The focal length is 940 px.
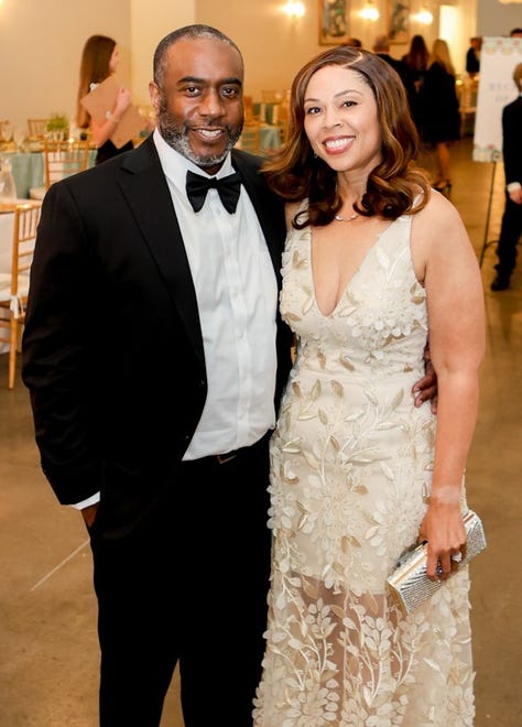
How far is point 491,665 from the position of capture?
8.74ft

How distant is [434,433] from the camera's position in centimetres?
191

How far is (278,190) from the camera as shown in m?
1.97

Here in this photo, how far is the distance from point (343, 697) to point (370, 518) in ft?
1.42

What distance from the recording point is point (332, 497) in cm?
194

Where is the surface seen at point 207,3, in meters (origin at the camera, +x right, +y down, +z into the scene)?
(-0.77, -5.21, 13.55)

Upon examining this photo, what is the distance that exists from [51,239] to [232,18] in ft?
44.3

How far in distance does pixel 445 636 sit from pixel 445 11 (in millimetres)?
21775

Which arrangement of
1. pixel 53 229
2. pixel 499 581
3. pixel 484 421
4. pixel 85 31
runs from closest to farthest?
pixel 53 229 < pixel 499 581 < pixel 484 421 < pixel 85 31

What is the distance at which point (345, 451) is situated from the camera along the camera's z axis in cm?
188

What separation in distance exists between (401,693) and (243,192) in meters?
1.11

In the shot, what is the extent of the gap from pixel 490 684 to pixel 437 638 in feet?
2.37

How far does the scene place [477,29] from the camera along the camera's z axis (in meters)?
19.7

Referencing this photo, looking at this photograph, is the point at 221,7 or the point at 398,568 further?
the point at 221,7

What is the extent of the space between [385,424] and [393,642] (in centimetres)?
48

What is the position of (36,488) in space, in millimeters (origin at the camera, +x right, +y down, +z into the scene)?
(-924, 516, 3857)

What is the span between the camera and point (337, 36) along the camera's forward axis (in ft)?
55.6

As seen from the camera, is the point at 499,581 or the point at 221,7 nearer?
the point at 499,581

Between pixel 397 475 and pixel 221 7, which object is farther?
pixel 221 7

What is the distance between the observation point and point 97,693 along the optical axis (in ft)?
8.42

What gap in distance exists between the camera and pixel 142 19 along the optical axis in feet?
39.9

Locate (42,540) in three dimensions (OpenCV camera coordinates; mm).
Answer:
(-798, 645, 3412)

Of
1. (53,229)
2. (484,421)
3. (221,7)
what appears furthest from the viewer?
(221,7)
